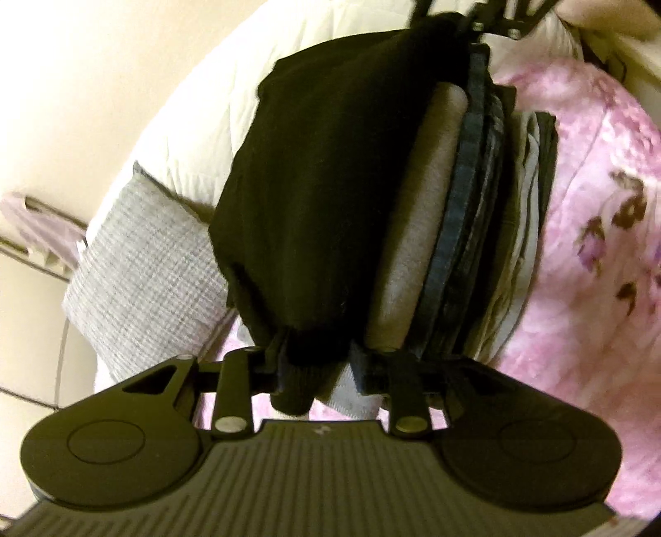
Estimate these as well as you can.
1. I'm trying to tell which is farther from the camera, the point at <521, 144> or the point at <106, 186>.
the point at <106, 186>
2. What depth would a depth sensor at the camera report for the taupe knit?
160mm
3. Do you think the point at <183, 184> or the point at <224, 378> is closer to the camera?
the point at <224, 378>
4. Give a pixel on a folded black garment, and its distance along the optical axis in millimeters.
<330, 198>, 149mm
